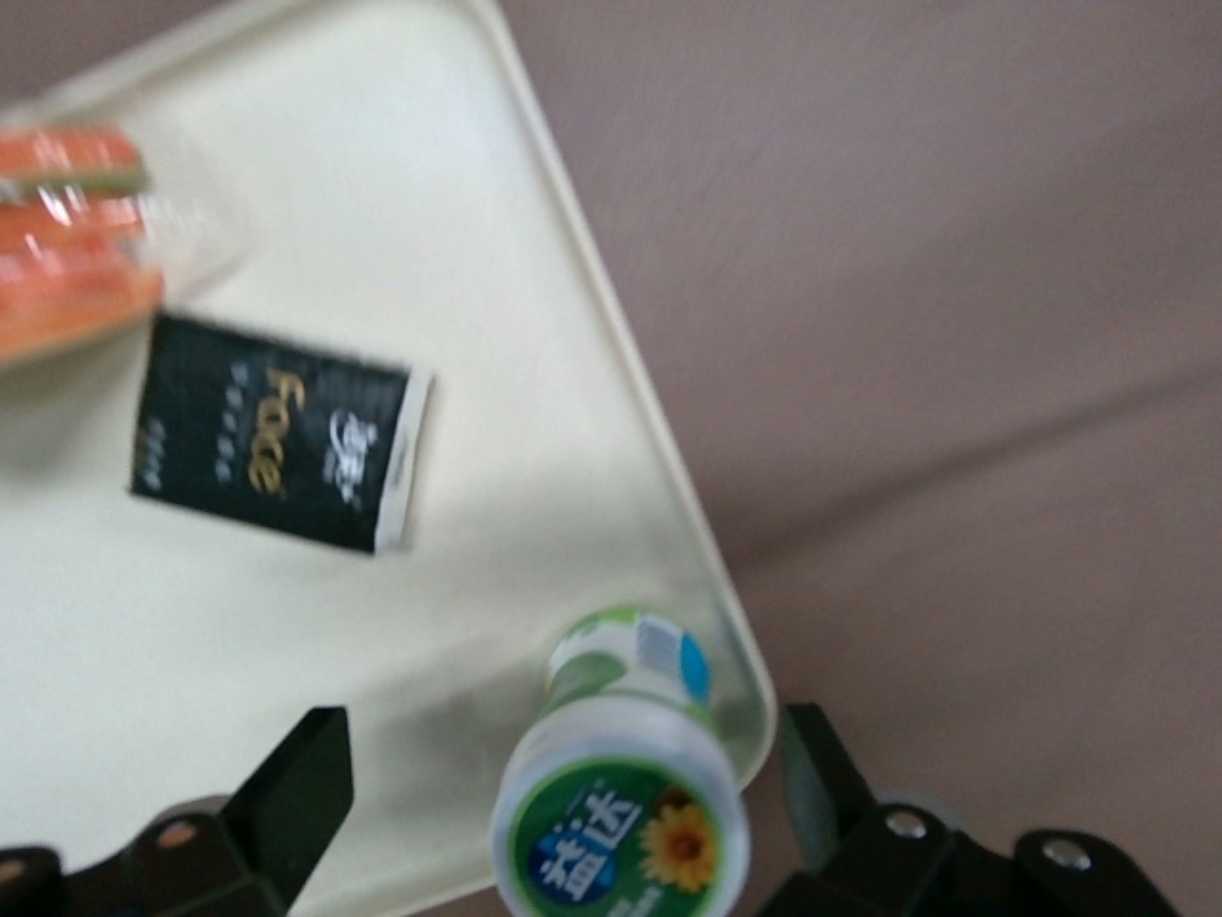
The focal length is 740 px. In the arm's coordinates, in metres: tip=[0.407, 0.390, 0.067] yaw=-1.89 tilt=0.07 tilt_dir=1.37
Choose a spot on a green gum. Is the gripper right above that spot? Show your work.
Green gum: pixel (621, 801)
Where the gripper would land: (573, 712)
Offset right in the picture ≈ 0.010 m
Offset up in the picture ≈ -0.016 m
Picture right, in the arm's axes = (cos(yaw), sin(yaw)) = (cos(-1.89), sin(-1.89)) = (-0.314, -0.949)
Picture up, in the arm's axes = (-sin(yaw), cos(yaw)) = (0.949, -0.314)
Move = offset right · picture right + offset up · picture up = 0.010 · (-0.314, -0.949) + (-0.016) · (0.949, -0.314) = (-0.018, -0.004) m
Goal = tip + move = (0.407, 0.390) + (-0.018, -0.004) = (0.389, 0.386) m
Distance to move = √((-0.018)² + (-0.004)²) = 0.018 m
Lined up (within 0.02 m)? 0.018 < 0.02, so yes
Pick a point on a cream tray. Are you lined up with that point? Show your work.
Cream tray: pixel (285, 631)
Where the gripper would land: (573, 712)
Offset right in the picture ≈ -0.103 m
Offset up in the picture ≈ -0.011 m (measured in the arm's xy plane; from this camera angle, the point appears above the landing spot)
Picture right, in the arm's axes = (cos(yaw), sin(yaw)) = (cos(-1.89), sin(-1.89)) = (-0.314, -0.949)
Picture up, in the arm's axes = (-sin(yaw), cos(yaw)) = (0.949, -0.314)
Move = offset right · picture right + offset up · picture up = -0.103 · (-0.314, -0.949) + (-0.011) · (0.949, -0.314) = (0.022, 0.101) m
Goal = tip + move = (0.407, 0.390) + (0.022, 0.101) = (0.429, 0.491) m
Distance to move = √(0.022² + 0.101²) = 0.103 m
Lined up (within 0.02 m)? 0.103 ≥ 0.02, so no
